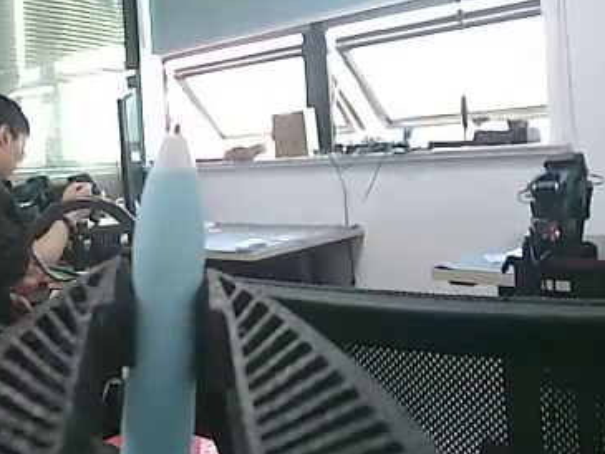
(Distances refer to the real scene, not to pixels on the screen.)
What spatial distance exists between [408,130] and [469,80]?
27.9 cm

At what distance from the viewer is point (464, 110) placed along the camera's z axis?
2.532m

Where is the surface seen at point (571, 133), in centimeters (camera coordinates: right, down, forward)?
(77.4, -27.7, 228.4)

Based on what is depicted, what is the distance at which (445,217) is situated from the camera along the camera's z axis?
8.683 ft

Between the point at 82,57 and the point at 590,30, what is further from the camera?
the point at 82,57

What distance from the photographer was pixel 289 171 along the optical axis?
3015mm

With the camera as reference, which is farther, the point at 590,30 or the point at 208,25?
the point at 208,25

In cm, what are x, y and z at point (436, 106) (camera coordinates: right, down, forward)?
(45.3, -40.9, 259.3)

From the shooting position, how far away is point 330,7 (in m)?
2.678

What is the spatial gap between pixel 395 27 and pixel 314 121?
0.489 metres

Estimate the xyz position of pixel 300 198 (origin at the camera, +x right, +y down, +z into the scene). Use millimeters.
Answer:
(-6, -115, 3000)

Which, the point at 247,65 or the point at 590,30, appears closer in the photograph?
the point at 590,30

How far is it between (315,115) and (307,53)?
0.779 feet

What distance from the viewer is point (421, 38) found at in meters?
2.574

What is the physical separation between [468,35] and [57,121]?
1.607 m

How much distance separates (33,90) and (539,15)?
1855mm

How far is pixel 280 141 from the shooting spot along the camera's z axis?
9.924 feet

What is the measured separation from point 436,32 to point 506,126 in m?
0.389

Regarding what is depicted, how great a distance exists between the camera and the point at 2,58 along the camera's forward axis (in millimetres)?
2756

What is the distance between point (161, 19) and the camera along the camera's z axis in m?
3.181

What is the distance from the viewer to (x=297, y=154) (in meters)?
2.995
